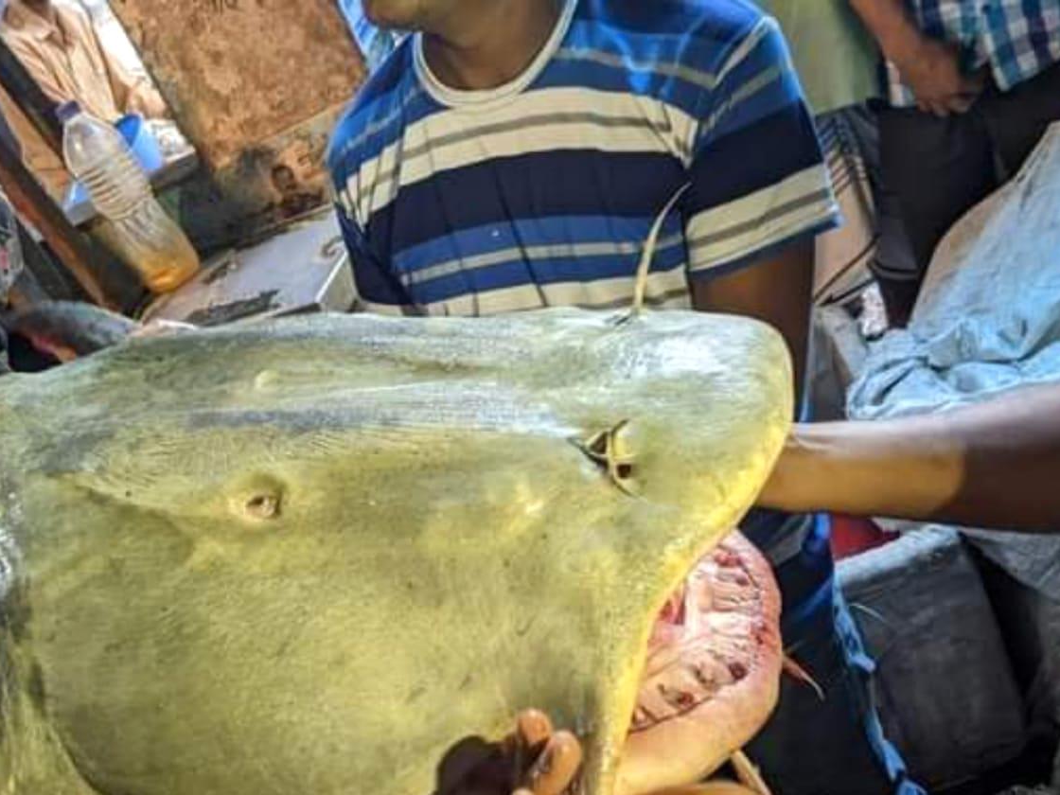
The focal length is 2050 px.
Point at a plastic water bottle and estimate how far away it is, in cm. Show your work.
Location: (127, 201)
Edges: (64, 103), (180, 285)
Apparent size = √((180 − 64)² + (285 − 103)²) = 216 px
Physical size ≈ 29.2 cm
Depth = focal length × physical size ÷ apparent size = 2050 × 29.2 ÷ 216 = 277.1 cm
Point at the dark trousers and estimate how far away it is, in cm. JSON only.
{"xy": [987, 155], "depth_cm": 246.5}
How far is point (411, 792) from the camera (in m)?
1.180
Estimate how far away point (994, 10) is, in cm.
223.7
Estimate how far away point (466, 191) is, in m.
1.678
